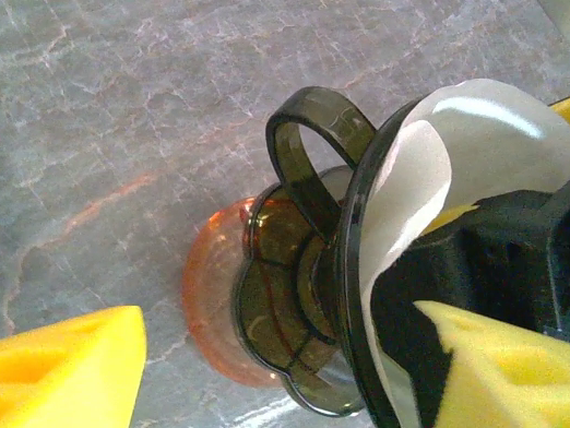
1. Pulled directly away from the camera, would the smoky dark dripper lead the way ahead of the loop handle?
yes
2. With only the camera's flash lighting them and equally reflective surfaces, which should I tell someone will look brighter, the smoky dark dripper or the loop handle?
the loop handle
